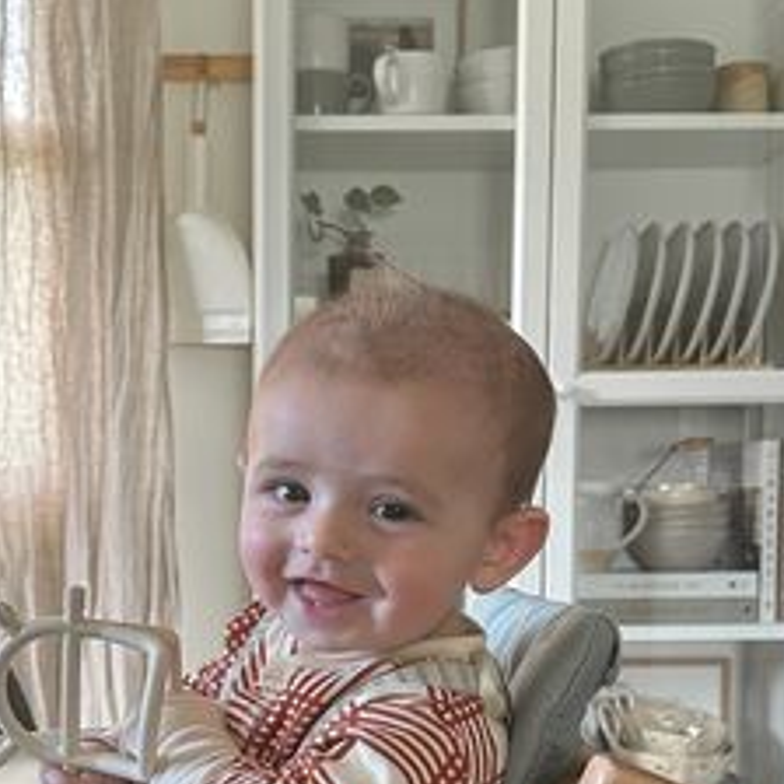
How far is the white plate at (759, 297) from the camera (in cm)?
249.2
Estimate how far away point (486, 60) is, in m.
2.453
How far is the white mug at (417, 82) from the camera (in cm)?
247.7
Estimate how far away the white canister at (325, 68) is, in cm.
247.7
